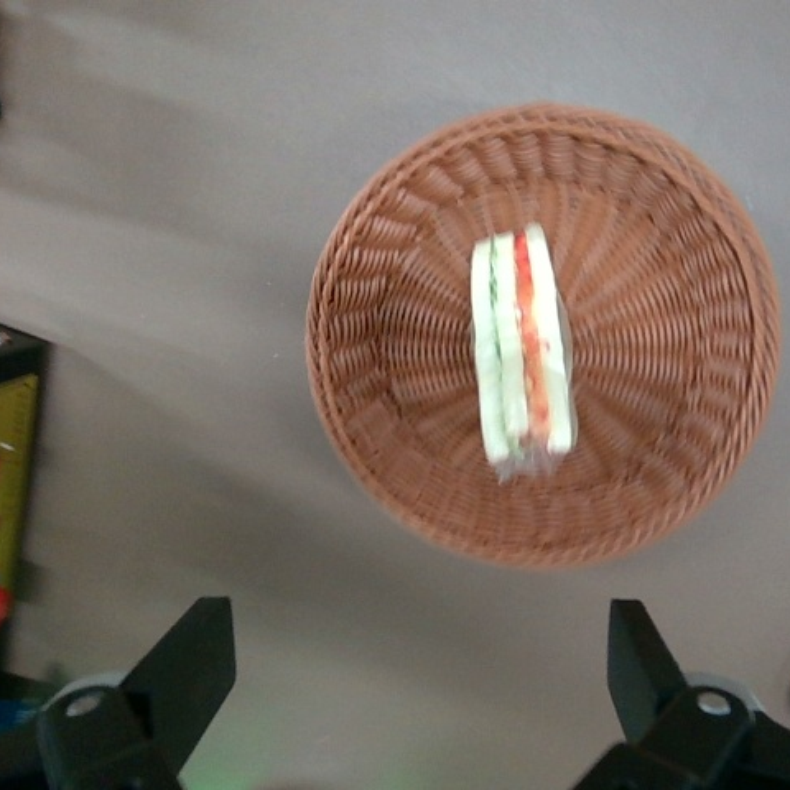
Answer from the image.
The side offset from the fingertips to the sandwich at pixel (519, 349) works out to 4 cm to the right.
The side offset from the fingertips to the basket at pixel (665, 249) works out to 14 cm to the right.
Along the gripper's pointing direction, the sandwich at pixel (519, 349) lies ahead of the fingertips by 20 cm.
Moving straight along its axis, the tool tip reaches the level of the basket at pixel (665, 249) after 27 cm.
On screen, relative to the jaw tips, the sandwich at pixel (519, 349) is higher.
